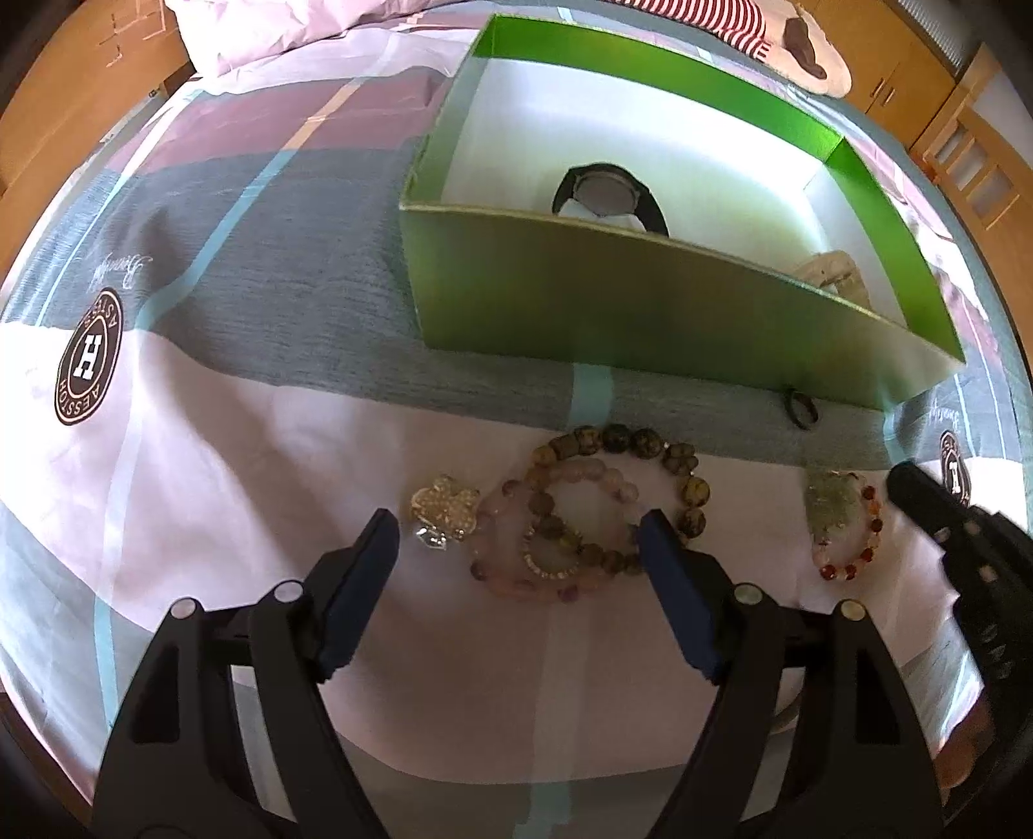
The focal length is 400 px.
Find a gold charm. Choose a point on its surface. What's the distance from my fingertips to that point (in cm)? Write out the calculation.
Where the fingertips would meet: at (515, 514), depth ≈ 13.1 cm
Gold charm: at (443, 508), depth ≈ 12.0 cm
Forward = object depth - fingertip depth = 12.0 - 13.1 = -1.1 cm
Right of the fingertips ≈ -2.3 cm
Down from the fingertips ≈ -0.4 cm
Distance = √(forward² + right² + down²) = √((-1.1)² + (-2.3)² + (-0.4)²) = 2.6 cm
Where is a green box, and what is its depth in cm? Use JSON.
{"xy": [503, 281], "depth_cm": 10.7}
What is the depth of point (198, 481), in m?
0.112
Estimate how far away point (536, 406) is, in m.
0.144
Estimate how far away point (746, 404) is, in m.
0.156
